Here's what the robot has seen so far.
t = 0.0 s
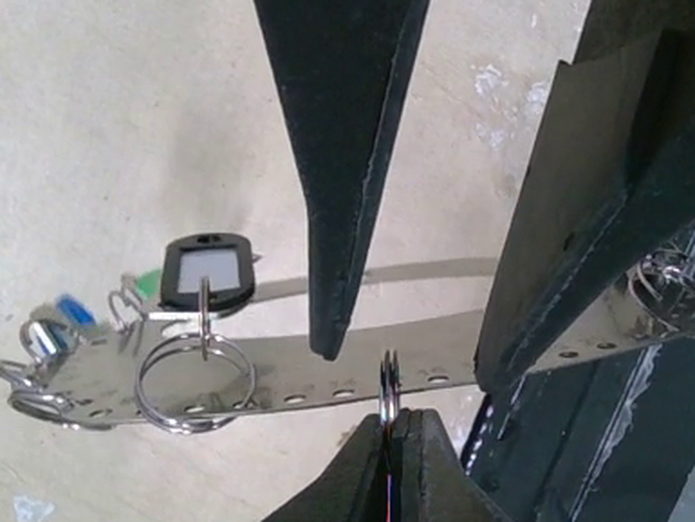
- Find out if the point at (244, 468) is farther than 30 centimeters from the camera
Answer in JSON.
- {"answer": true}
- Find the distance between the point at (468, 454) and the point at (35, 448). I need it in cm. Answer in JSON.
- {"answer_cm": 19.6}
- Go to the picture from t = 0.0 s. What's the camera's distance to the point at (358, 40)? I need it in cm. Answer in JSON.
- {"answer_cm": 7.6}
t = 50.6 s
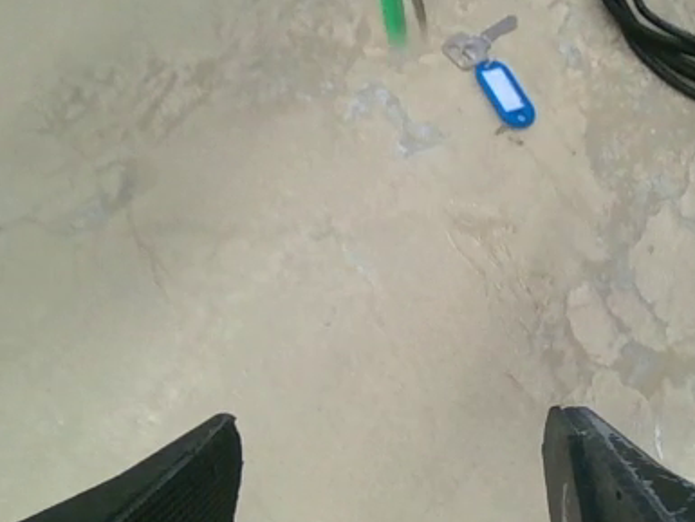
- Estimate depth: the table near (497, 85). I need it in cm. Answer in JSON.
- {"answer_cm": 43.9}
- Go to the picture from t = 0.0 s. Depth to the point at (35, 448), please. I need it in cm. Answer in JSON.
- {"answer_cm": 36.1}
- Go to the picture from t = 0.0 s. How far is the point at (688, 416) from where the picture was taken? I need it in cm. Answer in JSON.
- {"answer_cm": 35.7}
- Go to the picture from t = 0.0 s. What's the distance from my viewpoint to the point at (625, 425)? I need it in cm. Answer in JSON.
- {"answer_cm": 35.7}
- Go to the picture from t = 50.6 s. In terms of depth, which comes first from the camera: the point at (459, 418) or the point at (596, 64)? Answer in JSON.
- {"answer": "point at (459, 418)"}
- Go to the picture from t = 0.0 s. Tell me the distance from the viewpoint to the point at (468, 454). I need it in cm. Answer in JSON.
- {"answer_cm": 36.4}
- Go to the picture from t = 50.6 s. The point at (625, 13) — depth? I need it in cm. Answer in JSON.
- {"answer_cm": 44.9}
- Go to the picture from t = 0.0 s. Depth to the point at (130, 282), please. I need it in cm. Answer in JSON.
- {"answer_cm": 34.5}
